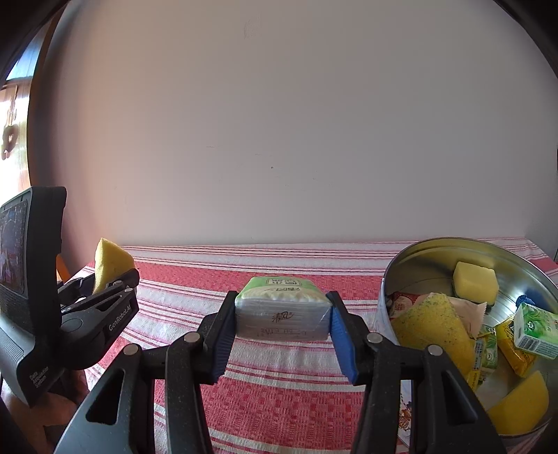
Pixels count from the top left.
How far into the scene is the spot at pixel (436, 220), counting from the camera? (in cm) It's about 33.5 cm away.
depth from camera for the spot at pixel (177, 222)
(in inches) It's 16.5 in away.
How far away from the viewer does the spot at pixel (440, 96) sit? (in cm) About 23.3 cm.
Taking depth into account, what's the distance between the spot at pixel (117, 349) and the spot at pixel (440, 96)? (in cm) The distance is about 60.8 cm.
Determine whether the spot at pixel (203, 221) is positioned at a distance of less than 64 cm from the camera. yep
